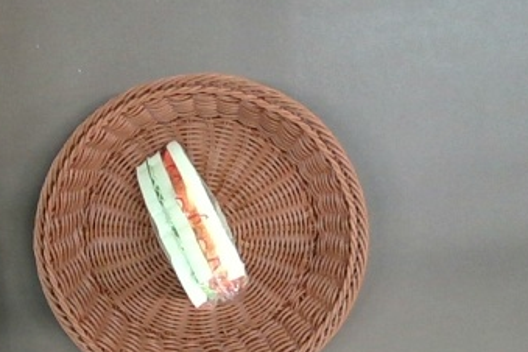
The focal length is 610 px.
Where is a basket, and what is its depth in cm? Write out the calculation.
Pixel: (274, 167)
Opposite edges: (35, 235), (366, 235)
Span in the image = 366 - 35 = 331 px
Actual span ≈ 29.0 cm
Depth = focal length * actual span / span in the image = 610 * 29.0 / 331 = 53.4 cm
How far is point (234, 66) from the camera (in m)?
0.554
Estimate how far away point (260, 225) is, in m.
0.566
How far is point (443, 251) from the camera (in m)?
0.584
